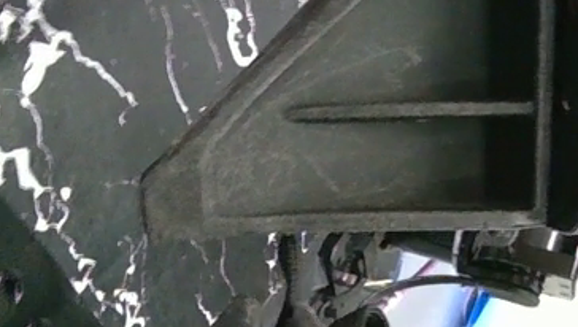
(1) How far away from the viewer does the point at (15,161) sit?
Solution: around 21.1 cm
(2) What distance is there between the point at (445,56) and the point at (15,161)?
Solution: around 13.6 cm
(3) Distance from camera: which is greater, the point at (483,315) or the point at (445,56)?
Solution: the point at (483,315)
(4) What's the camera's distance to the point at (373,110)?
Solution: around 13.7 cm
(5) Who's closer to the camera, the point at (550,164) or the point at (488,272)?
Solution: the point at (550,164)
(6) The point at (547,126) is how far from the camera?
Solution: around 13.7 cm
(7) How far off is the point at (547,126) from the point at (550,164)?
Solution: around 0.8 cm
